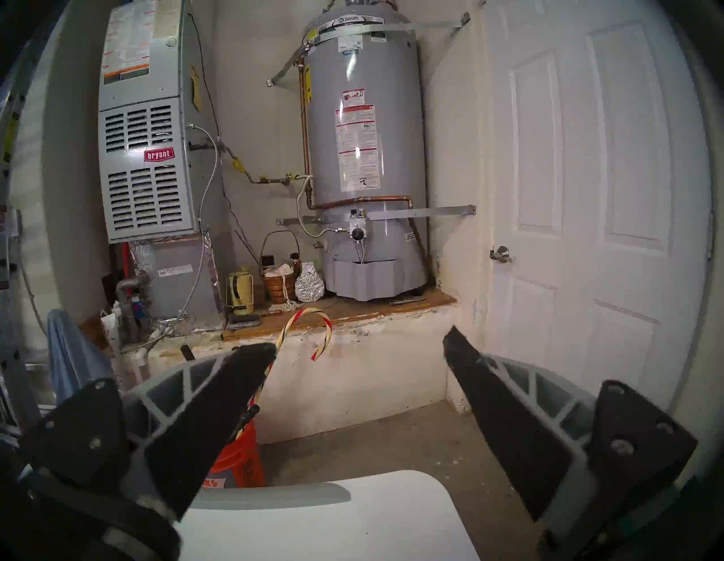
### In this picture, how far from the camera is the spot at <308, 127>? [feet] Roughly is fine.
4

### Estimate the camera's range to the spot at <376, 468>. [feet] Roughly is fine.
4

### What's the distance to the spot at <515, 290> from the camera position? [feet] Roughly is fine.
4

### Which is more close to camera, the spot at <291, 215> or the spot at <276, 302>?
spot at <276, 302>

### Distance from camera: which is greater, the spot at <553, 75> or the spot at <409, 392>?
spot at <409, 392>

